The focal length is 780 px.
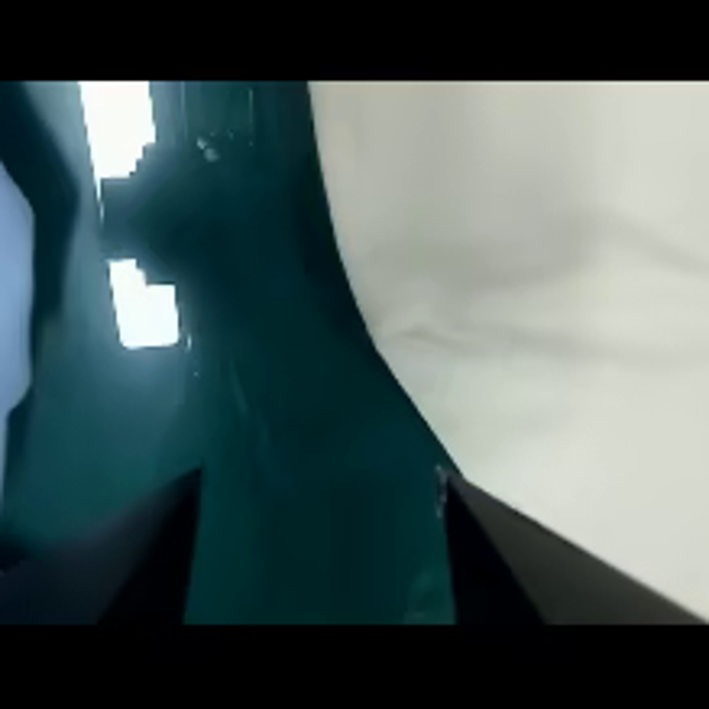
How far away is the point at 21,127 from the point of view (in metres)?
0.19

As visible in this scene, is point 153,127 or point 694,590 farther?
point 694,590

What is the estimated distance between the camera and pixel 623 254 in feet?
0.74

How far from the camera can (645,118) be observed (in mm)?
211

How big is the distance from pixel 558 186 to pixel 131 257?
11.7 cm

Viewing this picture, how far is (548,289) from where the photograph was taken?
0.23 metres

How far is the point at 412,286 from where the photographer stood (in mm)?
219

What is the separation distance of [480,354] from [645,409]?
2.37 inches

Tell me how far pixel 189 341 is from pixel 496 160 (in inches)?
3.82

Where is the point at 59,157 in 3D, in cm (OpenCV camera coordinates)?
(-7.4, -5.0, 19.4)

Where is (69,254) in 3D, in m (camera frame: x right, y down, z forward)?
(-0.075, -0.027, 0.203)

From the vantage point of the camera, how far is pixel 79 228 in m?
0.20

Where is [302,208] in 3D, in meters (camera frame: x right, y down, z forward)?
(-0.014, -0.039, 0.206)

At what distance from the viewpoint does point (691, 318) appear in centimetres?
23.7

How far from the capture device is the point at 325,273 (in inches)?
8.42

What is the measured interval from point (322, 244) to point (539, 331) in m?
0.07

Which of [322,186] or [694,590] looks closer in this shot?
[322,186]

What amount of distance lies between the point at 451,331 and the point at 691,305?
73 millimetres

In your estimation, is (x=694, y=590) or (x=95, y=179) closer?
(x=95, y=179)

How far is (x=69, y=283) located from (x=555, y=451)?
15.5 cm

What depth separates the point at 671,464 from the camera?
0.26 m
